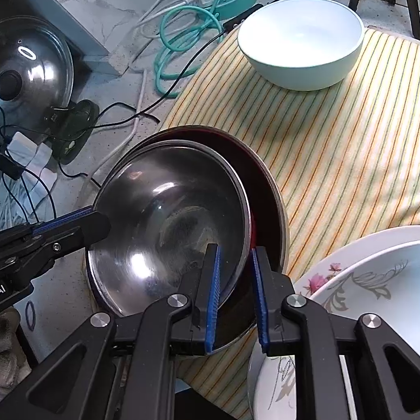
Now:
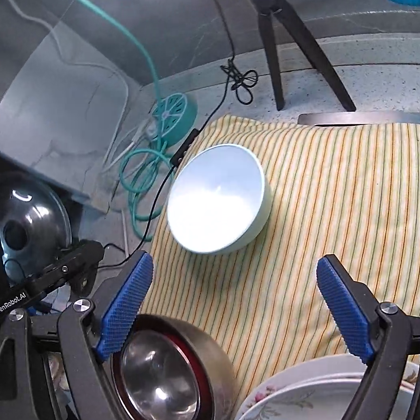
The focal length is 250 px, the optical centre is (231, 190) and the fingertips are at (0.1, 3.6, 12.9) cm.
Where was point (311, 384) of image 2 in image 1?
[410, 245]
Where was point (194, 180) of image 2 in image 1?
[276, 19]
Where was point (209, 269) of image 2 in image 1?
[262, 112]
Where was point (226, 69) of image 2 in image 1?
out of view
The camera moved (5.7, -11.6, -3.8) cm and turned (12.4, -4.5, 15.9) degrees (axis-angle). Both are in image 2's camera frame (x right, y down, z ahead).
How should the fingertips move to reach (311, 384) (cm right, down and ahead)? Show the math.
Match in image 1: (410, 245)
Lens distortion: too large to triangulate
Estimated depth: about 12.8 cm
Right of the camera: about 5.5 cm
Down from the camera: about 13.5 cm
From the fingertips = (right, down, depth) - fingertips = (5.5, 13.5, 12.8) - (0.1, 3.6, 12.9) = (5.4, 9.9, -0.1) cm
Is that point where the fingertips would close? no
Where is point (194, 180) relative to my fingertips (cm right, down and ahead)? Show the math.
Match in image 1: (276, 19)
Lens distortion: too large to triangulate
Estimated depth: about 26.6 cm
Right of the camera = (x - centre x) * depth / focal length = (194 - 231) * 26.6 / 250 = -3.9 cm
Down from the camera = (y - centre y) * depth / focal length = (180 - 190) * 26.6 / 250 = -1.1 cm
From the fingertips = (right, down, depth) - fingertips = (-3.9, -1.1, 26.6) - (0.1, 3.6, 12.9) = (-4.0, -4.7, 13.7) cm
Is that point where the fingertips would close? no
